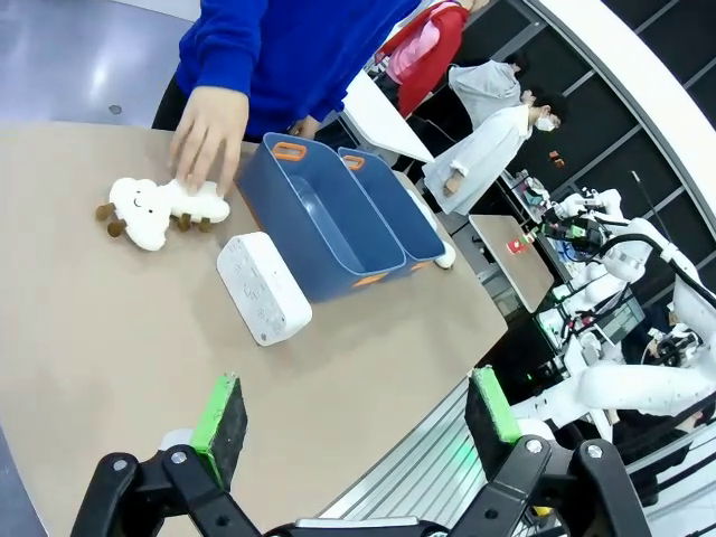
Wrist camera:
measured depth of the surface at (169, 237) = 48.2 centimetres
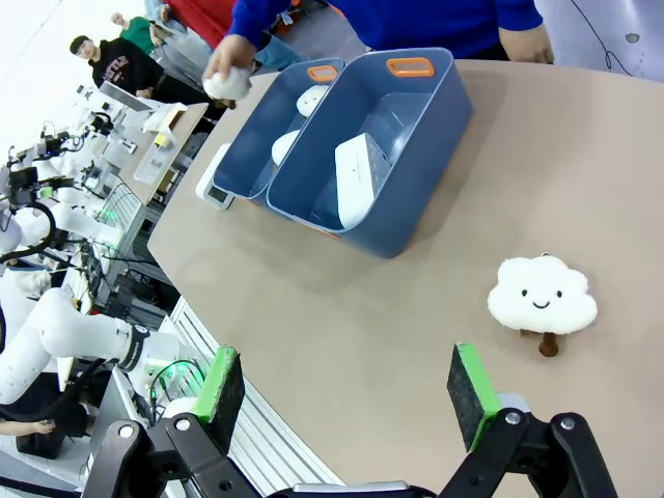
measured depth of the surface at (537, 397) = 29.1 centimetres
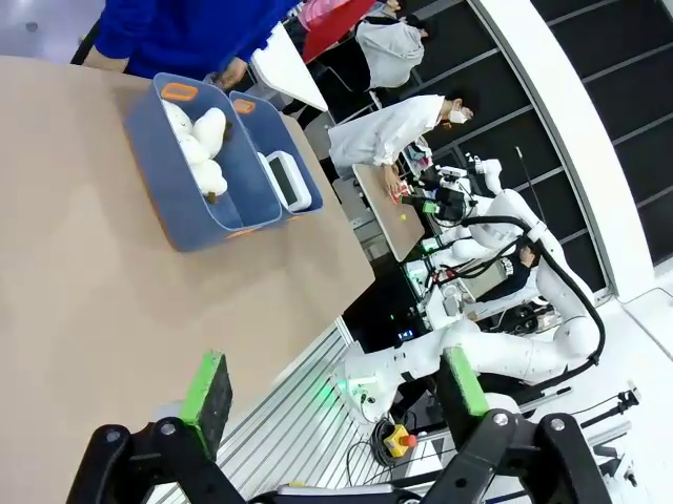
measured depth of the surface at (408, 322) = 287.4 centimetres
